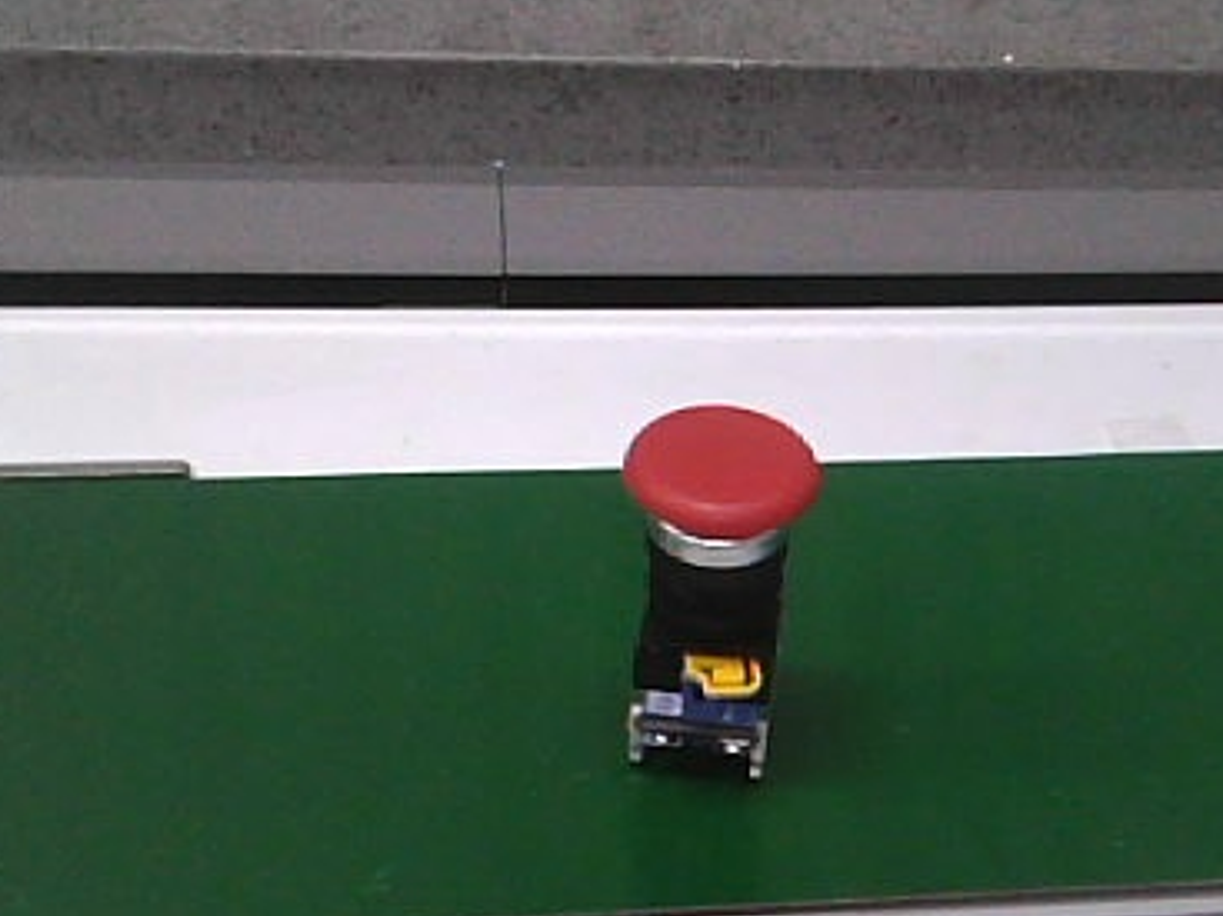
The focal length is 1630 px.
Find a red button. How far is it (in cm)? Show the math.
Location: (718, 471)
Opposite edges: (624, 472), (821, 472)
Size in pixels = 821 - 624 = 197 px
Physical size ~ 3.8 cm
Depth = focal length * physical size / size in pixels = 1630 * 3.8 / 197 = 31.4 cm
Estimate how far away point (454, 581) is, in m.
0.395
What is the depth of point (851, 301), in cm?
63.1
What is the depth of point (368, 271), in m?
0.606
